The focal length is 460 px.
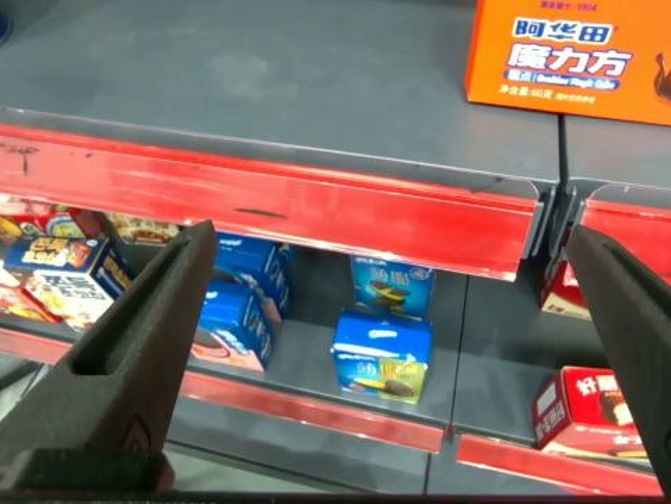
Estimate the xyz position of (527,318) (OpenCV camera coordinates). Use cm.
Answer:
(25.9, 8.9, 60.1)

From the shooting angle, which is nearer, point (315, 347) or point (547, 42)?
point (547, 42)

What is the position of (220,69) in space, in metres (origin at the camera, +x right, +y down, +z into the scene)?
(-0.065, -0.103, 0.261)

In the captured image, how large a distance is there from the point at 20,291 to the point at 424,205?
60.8 cm

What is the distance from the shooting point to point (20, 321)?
2.228 ft

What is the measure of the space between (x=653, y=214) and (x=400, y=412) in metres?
0.432

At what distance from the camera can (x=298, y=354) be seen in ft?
1.981

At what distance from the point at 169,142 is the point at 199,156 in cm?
1.9

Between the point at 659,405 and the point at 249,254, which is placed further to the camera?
the point at 249,254

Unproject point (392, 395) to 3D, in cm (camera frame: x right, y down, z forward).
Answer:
(6.8, 17.3, 54.8)

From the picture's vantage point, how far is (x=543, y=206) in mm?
194

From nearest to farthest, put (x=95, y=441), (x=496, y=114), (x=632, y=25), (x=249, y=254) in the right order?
(x=95, y=441), (x=632, y=25), (x=496, y=114), (x=249, y=254)

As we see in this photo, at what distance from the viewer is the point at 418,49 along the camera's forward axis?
25.5cm

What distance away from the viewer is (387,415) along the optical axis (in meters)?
0.556

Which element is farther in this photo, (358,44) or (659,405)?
(358,44)

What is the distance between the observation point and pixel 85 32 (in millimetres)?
299

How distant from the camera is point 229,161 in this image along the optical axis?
0.224m

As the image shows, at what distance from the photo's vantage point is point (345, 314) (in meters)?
0.493

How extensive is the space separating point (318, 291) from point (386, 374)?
0.187 metres

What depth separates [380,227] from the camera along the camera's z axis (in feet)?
0.713

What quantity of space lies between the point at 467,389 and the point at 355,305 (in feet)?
0.597

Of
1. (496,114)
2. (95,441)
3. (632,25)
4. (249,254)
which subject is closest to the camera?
(95,441)

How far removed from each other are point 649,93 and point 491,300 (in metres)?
0.457
